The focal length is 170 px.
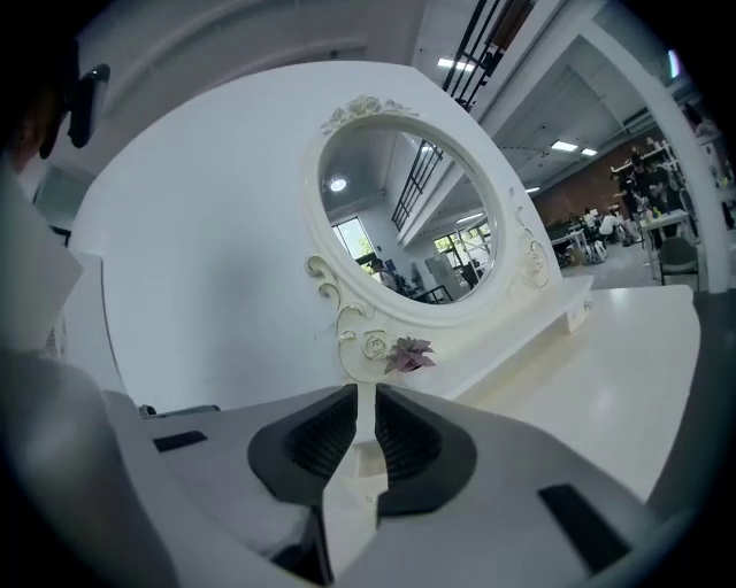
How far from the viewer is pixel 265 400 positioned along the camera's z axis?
37.7 centimetres

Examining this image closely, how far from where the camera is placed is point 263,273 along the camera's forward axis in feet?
1.28

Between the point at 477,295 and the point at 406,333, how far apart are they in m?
0.20

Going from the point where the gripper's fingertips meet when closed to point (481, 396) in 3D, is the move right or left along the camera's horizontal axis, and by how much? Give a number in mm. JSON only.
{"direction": "right", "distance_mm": 236}

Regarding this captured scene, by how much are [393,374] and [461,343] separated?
0.559 feet

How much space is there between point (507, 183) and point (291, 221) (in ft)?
2.13

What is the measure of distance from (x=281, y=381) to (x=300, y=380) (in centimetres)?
5.3

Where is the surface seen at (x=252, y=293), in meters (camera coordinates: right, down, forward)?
(-0.292, -0.006, 0.386)

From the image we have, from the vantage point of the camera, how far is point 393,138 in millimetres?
462

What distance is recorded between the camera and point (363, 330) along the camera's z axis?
362 mm

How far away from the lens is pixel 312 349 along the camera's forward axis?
1.291ft

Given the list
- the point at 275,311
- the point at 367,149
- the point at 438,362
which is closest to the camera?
the point at 438,362

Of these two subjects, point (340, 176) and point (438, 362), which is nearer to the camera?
point (438, 362)

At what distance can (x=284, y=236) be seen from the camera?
0.40 meters

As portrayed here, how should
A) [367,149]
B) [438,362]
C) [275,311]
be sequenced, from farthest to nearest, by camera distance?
[367,149], [275,311], [438,362]

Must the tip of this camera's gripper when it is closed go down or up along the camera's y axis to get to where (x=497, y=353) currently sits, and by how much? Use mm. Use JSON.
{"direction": "down", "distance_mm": 59}

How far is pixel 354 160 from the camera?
1.455ft

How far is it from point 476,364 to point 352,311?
0.27 m

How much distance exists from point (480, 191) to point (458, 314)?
0.39 m

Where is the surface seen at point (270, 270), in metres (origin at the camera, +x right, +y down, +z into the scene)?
(-0.242, -0.063, 0.392)

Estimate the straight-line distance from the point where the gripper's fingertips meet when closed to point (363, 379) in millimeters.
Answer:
278

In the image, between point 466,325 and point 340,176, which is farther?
point 340,176

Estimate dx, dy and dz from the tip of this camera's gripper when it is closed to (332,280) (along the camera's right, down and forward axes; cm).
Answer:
(-6.9, -8.5, 25.0)

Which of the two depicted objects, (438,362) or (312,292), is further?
(312,292)

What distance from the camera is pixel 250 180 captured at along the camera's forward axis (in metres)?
0.39

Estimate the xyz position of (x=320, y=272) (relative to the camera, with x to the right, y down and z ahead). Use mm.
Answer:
(-111, -53, 382)

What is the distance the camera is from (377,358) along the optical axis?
1.142 feet
